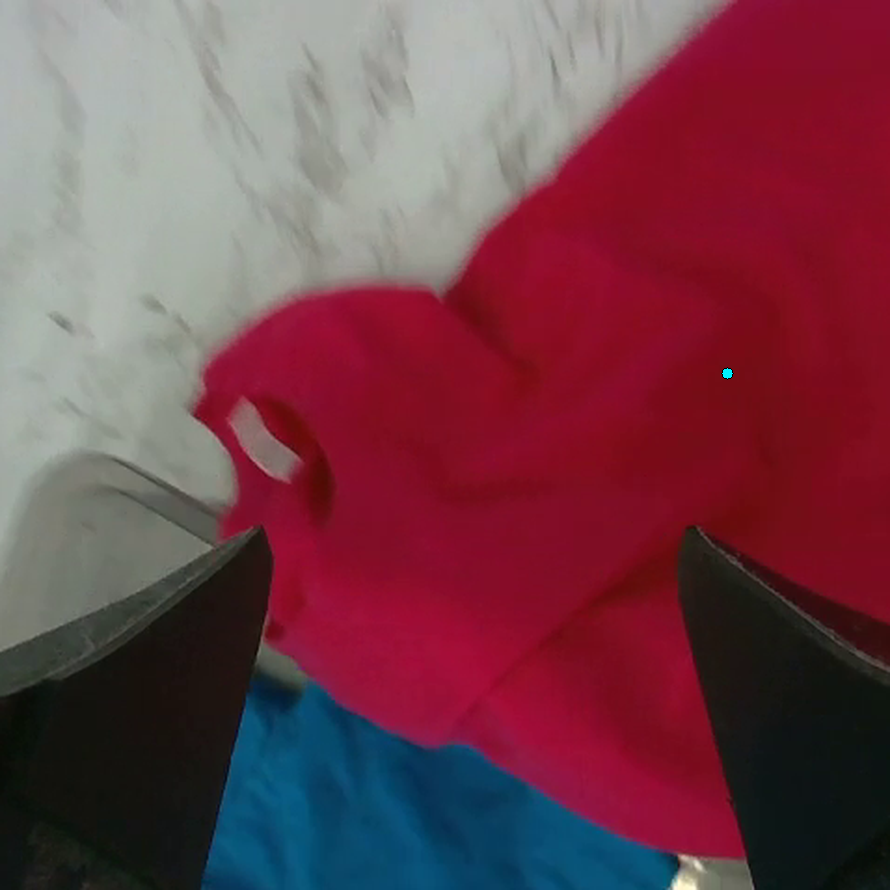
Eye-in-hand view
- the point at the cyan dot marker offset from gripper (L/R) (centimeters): right by 9.8
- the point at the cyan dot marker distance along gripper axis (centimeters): 12.3
